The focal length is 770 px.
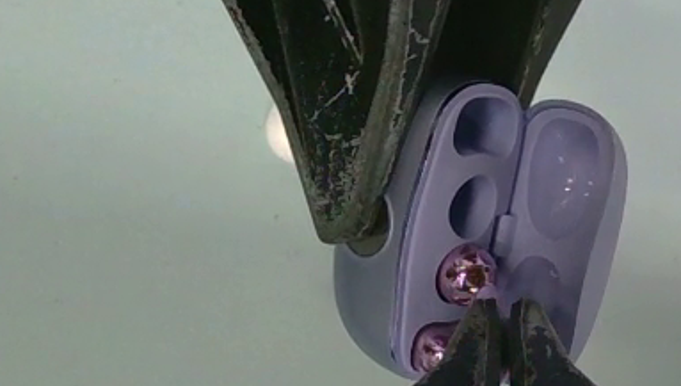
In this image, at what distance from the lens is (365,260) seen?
0.16 meters

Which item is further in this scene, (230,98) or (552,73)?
(552,73)

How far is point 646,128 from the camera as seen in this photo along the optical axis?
627 millimetres

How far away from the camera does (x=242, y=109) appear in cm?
47.3

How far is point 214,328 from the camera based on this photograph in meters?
0.45

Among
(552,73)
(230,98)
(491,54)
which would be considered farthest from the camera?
(552,73)

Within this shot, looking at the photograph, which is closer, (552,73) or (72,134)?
(72,134)

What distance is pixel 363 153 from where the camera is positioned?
146 millimetres

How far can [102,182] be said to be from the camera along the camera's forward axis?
1.429 ft

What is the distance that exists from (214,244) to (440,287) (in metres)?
0.32

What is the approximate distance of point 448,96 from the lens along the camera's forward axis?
0.496ft

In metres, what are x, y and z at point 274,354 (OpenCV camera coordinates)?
(-0.036, 0.095, 0.464)

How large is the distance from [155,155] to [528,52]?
321 mm

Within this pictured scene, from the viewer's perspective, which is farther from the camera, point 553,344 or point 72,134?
point 72,134

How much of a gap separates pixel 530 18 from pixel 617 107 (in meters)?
0.50

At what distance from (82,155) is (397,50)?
32.7 centimetres

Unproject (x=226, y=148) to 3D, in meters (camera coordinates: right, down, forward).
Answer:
(-0.062, -0.025, 0.466)

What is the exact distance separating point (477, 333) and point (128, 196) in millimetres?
350

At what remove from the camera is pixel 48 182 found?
1.395 feet

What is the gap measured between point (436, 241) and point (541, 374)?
5.5 cm

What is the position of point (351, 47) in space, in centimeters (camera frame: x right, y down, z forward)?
(0.3, -2.7, 14.5)

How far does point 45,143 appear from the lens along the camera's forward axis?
1.401 ft

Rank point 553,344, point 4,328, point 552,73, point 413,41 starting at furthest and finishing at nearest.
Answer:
point 552,73, point 4,328, point 413,41, point 553,344
